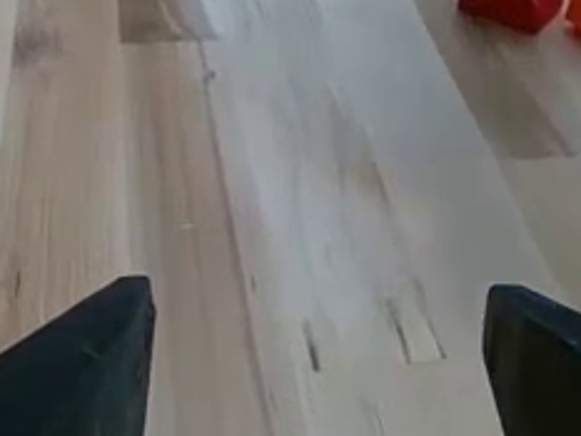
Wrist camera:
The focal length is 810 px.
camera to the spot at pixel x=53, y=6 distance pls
Somewhere near 343 millimetres.
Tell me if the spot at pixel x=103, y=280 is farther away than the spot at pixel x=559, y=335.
Yes.
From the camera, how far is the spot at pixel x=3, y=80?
That's 305 millimetres.
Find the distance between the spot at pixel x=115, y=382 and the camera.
88 millimetres from the camera.
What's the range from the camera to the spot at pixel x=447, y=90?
Somewhere near 320 millimetres.
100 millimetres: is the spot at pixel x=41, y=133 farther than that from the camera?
Yes.
